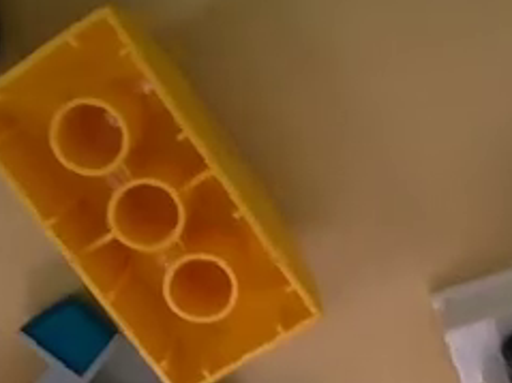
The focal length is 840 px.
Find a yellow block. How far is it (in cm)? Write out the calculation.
Location: (140, 212)
Opposite edges: (34, 52), (262, 347)
Apparent span = √((262 - 34)² + (347 - 52)²) = 373 px
Actual span ≈ 6.4 cm
Depth = focal length × actual span / apparent span = 840 × 6.4 / 373 = 14.4 cm
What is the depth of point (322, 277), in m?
0.17
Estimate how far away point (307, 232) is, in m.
0.17
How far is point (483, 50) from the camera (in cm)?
16.1
